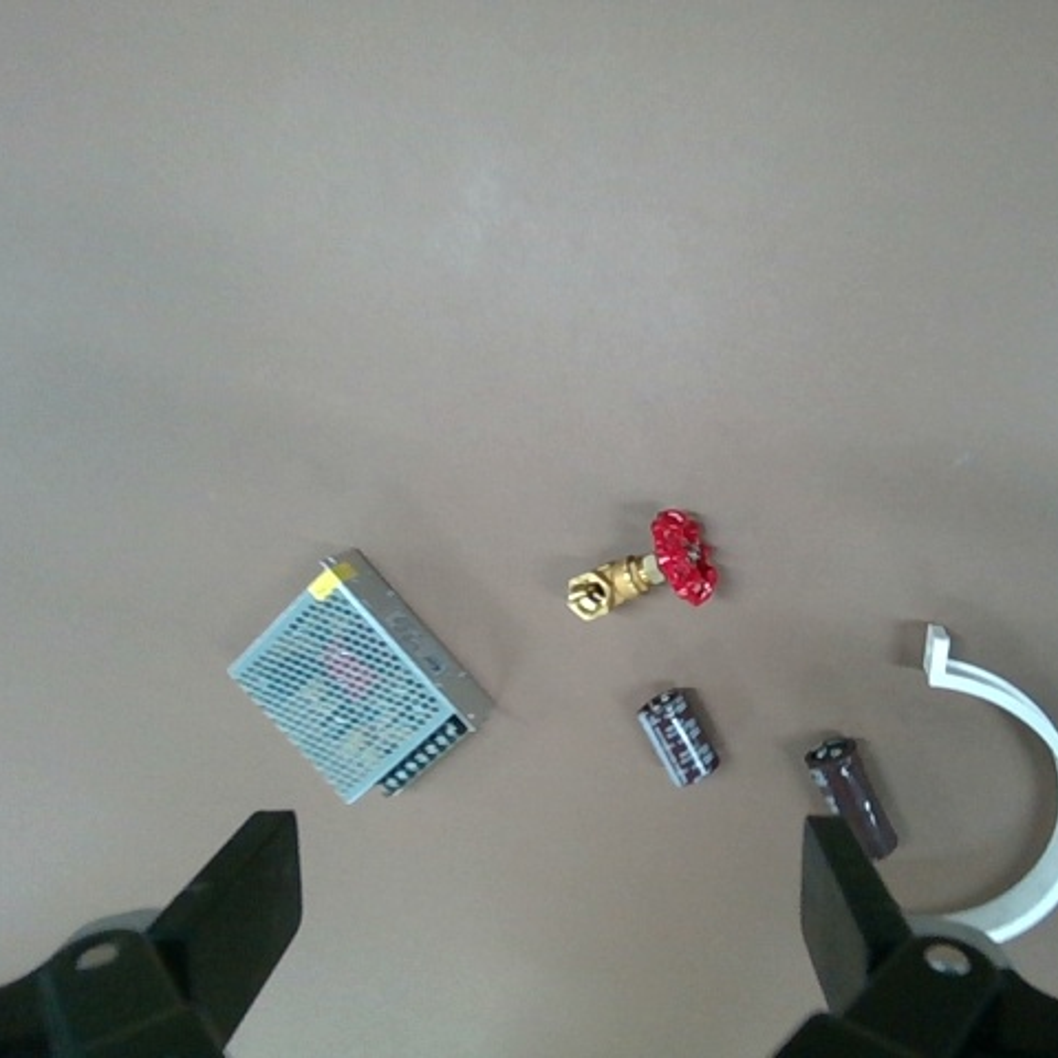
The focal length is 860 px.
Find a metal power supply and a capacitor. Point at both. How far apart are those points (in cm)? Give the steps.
Metal power supply: at (349, 673), depth: about 49.1 cm
Capacitor: at (834, 765), depth: about 45.3 cm
Gap in the image plane: about 27.2 cm
Depth gap = 49.1 - 45.3 = 3.8 cm
Distance = sqrt(gap in the image plane^2 + depth gap^2) = sqrt(27.2^2 + 3.8^2) = 27.5 cm
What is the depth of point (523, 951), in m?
0.548
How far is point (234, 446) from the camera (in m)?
0.518
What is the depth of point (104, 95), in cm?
49.0
